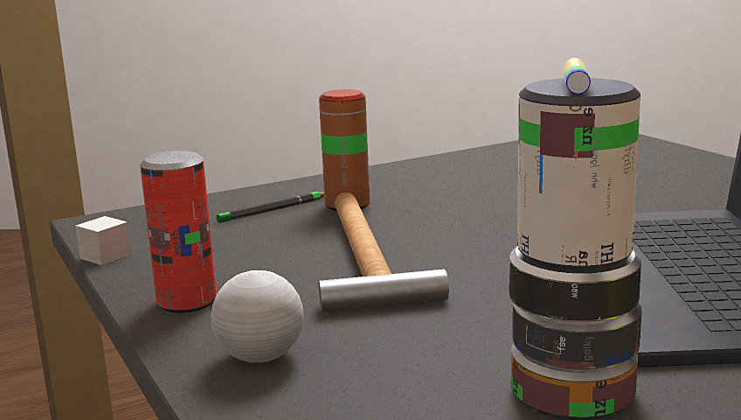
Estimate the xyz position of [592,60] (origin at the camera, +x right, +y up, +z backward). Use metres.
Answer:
(0.817, 0.548, -3.361)

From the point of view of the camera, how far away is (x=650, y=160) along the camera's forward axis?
47.91 inches

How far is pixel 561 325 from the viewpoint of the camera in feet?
1.92

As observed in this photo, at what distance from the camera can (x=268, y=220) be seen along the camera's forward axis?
3.391ft

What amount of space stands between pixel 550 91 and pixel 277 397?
28.4 cm

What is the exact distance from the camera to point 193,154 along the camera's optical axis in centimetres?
78.3

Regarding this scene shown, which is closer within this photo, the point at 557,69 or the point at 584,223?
the point at 584,223

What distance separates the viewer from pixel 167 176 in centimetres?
75.4

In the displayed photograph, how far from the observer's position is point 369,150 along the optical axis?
142.44 inches

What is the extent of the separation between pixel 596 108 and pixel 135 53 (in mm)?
3358

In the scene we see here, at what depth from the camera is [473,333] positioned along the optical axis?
2.408 ft

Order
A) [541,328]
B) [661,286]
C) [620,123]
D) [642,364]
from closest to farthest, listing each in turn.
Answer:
[620,123]
[541,328]
[642,364]
[661,286]

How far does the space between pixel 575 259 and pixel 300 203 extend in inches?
22.12

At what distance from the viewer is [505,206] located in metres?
1.05

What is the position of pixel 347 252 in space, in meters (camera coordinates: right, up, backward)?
(-0.023, -0.043, -0.925)

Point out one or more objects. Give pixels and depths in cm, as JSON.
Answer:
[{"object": "block", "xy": [103, 240], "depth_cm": 91.3}]

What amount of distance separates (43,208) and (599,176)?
1559mm

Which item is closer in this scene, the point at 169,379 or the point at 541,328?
the point at 541,328
